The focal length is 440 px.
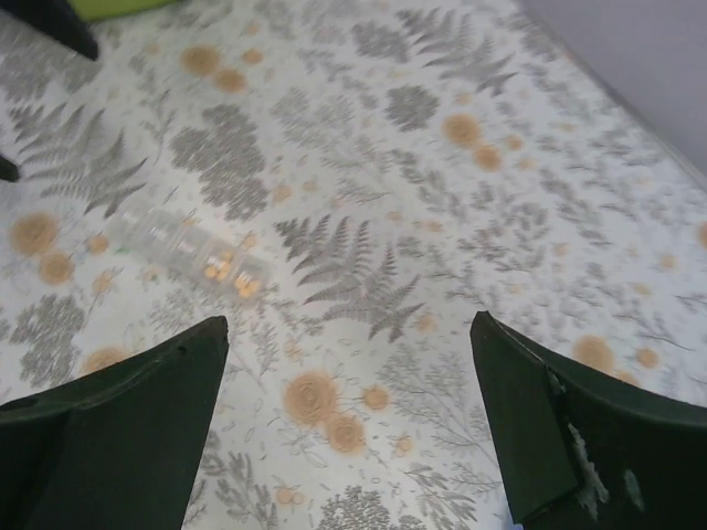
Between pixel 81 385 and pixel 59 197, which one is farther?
pixel 59 197

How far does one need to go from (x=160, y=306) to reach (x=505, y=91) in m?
0.425

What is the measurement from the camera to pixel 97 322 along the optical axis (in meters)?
0.370

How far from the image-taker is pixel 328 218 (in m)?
0.418

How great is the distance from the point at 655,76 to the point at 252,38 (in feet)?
1.444

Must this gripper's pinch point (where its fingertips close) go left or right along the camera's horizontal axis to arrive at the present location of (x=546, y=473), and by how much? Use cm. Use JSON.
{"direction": "right", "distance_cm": 4.3}

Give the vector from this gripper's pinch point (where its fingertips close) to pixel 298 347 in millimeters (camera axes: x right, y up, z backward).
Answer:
(-47, -49, -231)

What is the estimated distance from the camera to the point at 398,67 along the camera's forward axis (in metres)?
0.478

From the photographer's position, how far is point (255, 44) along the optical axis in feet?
1.539

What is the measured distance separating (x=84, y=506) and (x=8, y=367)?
371mm

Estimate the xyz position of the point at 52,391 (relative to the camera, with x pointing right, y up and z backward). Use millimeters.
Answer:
(-59, -24, -84)

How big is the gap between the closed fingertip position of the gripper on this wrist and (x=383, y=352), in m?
0.245

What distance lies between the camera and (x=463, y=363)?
1.281ft

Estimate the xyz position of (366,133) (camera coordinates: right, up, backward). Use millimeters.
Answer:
(13, 142, -450)

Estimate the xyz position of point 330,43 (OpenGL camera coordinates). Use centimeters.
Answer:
(-2.6, 25.1, -47.9)

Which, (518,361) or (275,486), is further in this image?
(275,486)

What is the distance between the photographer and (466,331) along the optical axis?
15.72 inches

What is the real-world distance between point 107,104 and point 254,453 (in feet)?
1.198

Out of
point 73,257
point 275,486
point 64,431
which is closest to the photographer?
point 64,431

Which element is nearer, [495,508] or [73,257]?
[495,508]

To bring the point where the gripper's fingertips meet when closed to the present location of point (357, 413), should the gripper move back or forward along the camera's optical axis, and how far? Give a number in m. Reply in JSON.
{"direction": "forward", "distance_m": 0.220}

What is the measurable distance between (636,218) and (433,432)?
31.1 cm

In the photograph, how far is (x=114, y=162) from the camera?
41.3cm

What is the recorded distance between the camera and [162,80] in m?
0.445

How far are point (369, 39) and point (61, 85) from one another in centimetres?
32.6

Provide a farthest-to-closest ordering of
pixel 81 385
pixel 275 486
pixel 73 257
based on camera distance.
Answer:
1. pixel 73 257
2. pixel 275 486
3. pixel 81 385

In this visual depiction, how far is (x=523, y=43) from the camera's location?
507 millimetres
